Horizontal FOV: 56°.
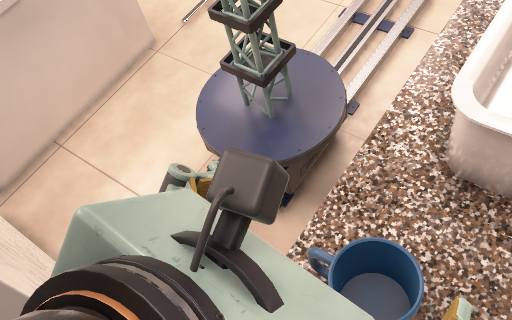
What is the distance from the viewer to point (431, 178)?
0.612 metres

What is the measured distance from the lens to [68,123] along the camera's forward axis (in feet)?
6.609

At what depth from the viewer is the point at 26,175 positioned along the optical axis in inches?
75.32

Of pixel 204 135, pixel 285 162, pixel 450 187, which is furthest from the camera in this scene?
pixel 204 135

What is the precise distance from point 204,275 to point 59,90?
6.295ft

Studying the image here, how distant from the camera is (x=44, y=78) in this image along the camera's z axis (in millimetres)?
1835

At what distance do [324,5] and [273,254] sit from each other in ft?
6.854

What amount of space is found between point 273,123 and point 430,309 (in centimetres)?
101.9

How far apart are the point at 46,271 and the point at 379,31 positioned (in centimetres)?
161.7

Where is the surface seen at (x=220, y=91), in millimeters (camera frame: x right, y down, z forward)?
(-119, -230, 1613)

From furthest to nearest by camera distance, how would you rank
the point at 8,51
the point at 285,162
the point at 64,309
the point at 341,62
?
the point at 341,62
the point at 8,51
the point at 285,162
the point at 64,309

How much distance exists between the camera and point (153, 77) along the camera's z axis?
6.878 feet

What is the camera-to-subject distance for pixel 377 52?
188.1 centimetres

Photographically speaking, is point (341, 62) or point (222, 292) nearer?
point (222, 292)

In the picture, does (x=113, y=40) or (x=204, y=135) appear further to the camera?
(x=113, y=40)

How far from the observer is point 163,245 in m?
0.188

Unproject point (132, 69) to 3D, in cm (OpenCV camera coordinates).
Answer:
(-55.4, -40.6, 215.1)

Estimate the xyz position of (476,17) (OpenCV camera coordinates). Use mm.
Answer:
(346, -224, 753)

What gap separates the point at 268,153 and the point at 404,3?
3.580 feet

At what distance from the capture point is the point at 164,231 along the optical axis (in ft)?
0.653

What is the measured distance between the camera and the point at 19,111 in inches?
71.14

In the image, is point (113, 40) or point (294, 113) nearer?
point (294, 113)

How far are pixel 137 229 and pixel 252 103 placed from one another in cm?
138.3
